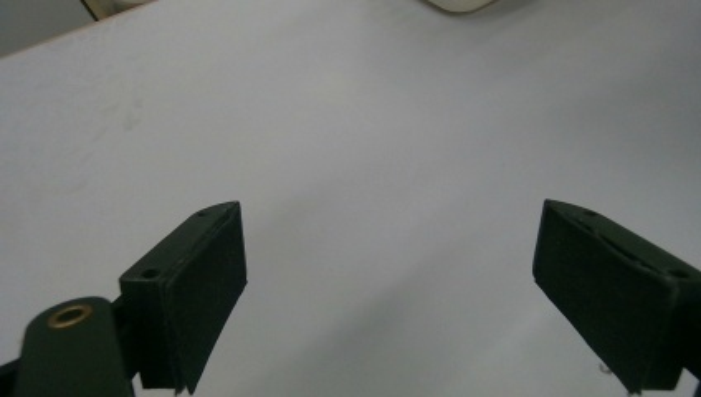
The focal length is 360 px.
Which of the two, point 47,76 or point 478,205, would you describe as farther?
point 47,76

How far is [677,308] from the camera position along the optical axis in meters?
0.06

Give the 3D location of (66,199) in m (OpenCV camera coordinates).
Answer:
(-0.170, 0.000, 0.213)

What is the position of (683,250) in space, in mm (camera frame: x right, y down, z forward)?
(140, 22, 150)

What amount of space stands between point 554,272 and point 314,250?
0.11 metres

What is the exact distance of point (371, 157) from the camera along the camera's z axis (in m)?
0.20

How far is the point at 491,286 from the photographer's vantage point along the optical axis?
0.496 ft

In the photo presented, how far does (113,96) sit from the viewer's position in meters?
0.27

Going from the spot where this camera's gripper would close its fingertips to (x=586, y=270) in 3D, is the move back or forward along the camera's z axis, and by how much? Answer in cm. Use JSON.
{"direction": "back", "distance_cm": 3.3}

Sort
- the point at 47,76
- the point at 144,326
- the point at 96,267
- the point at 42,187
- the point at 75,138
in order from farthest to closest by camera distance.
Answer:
the point at 47,76 → the point at 75,138 → the point at 42,187 → the point at 96,267 → the point at 144,326

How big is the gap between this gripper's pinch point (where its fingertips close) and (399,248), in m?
0.06

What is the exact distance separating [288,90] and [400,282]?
157 mm

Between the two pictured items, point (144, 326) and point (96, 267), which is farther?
point (96, 267)

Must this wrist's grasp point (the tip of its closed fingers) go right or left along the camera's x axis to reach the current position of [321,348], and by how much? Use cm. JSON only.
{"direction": "left", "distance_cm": 2.2}

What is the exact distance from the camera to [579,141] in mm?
190

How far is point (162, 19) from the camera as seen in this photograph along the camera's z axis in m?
0.33

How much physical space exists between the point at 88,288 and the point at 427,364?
164 mm

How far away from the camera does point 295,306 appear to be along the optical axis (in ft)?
0.52

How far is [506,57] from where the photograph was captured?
0.24 m

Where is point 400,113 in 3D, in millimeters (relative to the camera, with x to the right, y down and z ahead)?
(30, -52, 219)

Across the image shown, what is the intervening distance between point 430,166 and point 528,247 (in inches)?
2.47

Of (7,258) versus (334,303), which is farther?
(7,258)

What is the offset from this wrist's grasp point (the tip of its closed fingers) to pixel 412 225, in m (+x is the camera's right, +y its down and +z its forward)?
(0.020, 0.006, 0.060)

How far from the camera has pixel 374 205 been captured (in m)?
0.18

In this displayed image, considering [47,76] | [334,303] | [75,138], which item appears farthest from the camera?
[47,76]

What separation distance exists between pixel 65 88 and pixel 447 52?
0.979 ft

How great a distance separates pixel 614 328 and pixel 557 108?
6.58 inches
